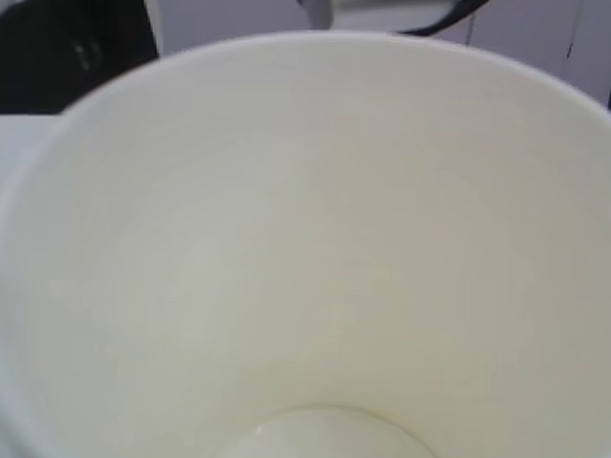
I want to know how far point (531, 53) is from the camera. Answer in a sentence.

The depth of point (531, 53) is 1.39m.

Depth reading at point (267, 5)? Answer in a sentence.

From the viewpoint of this photo, point (267, 5) is 1.31m away.

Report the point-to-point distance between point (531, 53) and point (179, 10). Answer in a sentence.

The distance from point (531, 53) to point (179, 10) is 0.75m.

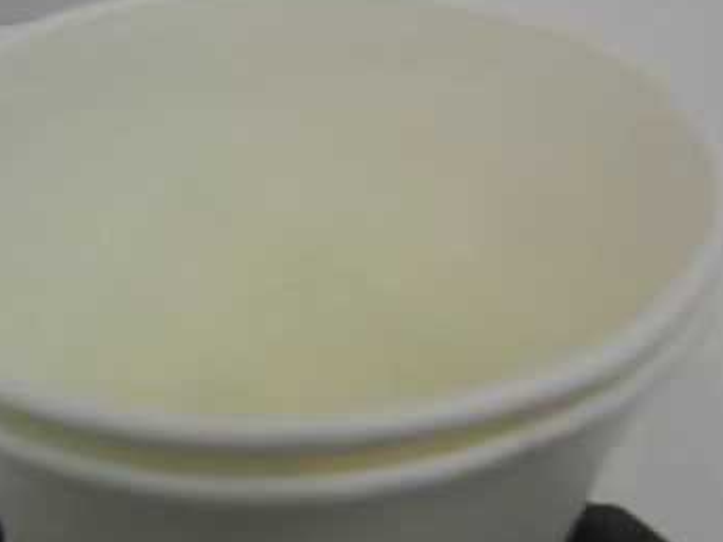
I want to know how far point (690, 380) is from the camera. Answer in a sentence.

The depth of point (690, 380) is 0.19m.

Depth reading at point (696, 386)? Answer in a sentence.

From the viewpoint of this photo, point (696, 386) is 0.19m away.

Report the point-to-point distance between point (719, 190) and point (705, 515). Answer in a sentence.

The distance from point (719, 190) to point (705, 515) is 0.09m.

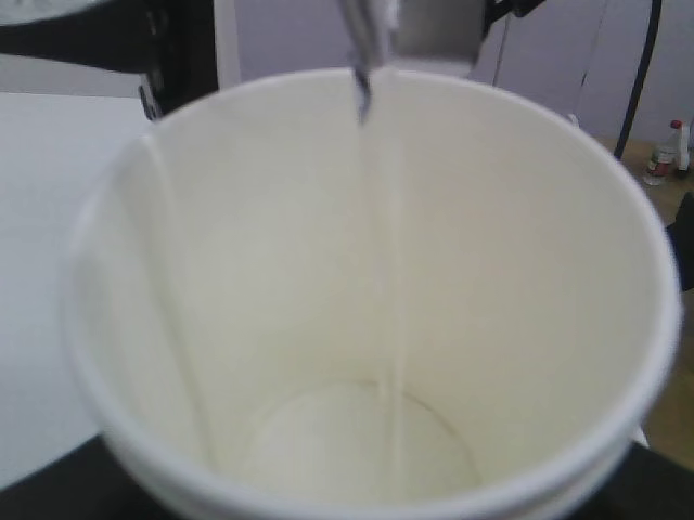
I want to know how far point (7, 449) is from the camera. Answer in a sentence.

The depth of point (7, 449) is 0.23m.

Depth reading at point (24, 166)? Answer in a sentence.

From the viewpoint of this photo, point (24, 166) is 0.43m away.

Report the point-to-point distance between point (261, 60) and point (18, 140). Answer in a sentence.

The distance from point (261, 60) to point (18, 140) is 0.95m.

